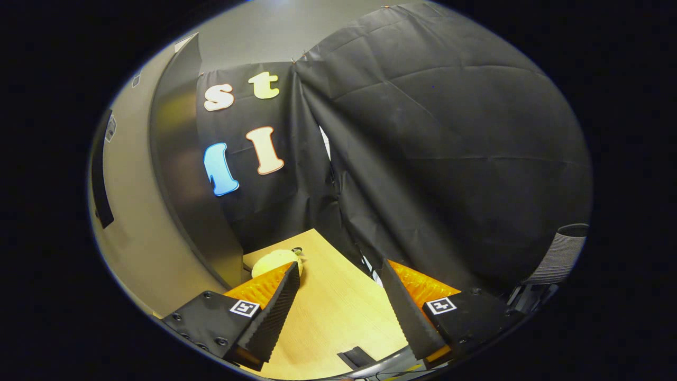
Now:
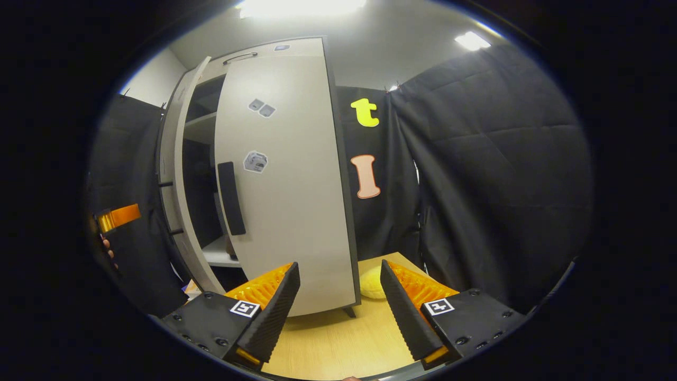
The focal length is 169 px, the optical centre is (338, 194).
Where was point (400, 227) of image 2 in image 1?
[315, 199]
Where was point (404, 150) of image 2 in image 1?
[308, 115]
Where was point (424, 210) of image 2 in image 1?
[338, 176]
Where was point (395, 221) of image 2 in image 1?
[309, 194]
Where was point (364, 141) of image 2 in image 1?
[262, 114]
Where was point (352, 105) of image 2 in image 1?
[250, 80]
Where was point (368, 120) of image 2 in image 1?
[267, 92]
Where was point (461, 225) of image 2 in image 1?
[379, 188]
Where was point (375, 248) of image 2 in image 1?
[294, 226]
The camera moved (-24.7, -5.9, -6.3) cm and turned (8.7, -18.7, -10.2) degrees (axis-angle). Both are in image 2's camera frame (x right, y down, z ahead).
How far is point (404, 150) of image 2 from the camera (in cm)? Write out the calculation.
In image 1: (308, 115)
Lens distortion: too large to triangulate
Depth by eye ≈ 111.1 cm
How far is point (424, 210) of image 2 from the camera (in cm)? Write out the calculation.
In image 1: (338, 176)
Lens distortion: too large to triangulate
Depth by eye ≈ 102.7 cm
